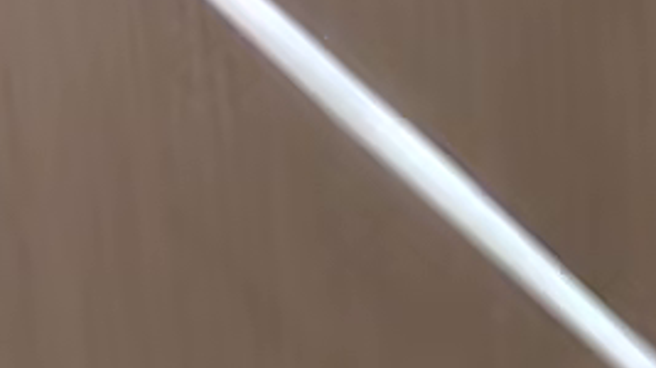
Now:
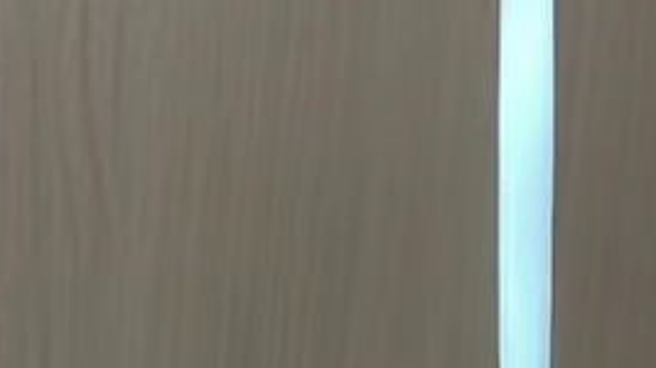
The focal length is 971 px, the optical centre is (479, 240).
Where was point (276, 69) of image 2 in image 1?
[162, 92]
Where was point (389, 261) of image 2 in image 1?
[309, 243]
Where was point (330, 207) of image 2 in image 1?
[240, 204]
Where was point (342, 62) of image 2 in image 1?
[226, 74]
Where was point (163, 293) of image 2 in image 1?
[94, 305]
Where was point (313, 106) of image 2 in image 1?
[205, 118]
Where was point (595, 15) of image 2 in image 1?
out of view
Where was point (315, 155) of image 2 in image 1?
[216, 161]
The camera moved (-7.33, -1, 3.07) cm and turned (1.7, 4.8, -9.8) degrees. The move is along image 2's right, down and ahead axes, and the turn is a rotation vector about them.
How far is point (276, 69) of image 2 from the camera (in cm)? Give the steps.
In image 1: (162, 92)
Lens distortion: small
Without the rotation = (162, 92) rotated by (-1.7, -4.8, 9.8) degrees = (100, 57)
Shift in x = 100 - 276 = -176 px
Pixels from centre = 100 - 479 = -379 px
Depth = (focal length · move right - pixels from centre · move ahead) / shift = (971 · (-7.33) - (-379) · 3.07) / (-176) = (-7117.43 - (-1163.53)) / (-176) = -5953.9 / (-176) = 33.8 cm
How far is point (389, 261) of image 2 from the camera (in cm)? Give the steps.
In image 1: (309, 243)
Lens distortion: small
Without the rotation = (309, 243) rotated by (-1.7, -4.8, 9.8) degrees = (224, 235)
Shift in x = 224 - 389 = -165 px
Pixels from centre = 224 - 479 = -255 px
Depth = (focal length · move right - pixels from centre · move ahead) / shift = (971 · (-7.33) - (-255) · 3.07) / (-165) = (-7117.43 - (-782.85)) / (-165) = -6334.58 / (-165) = 38.4 cm
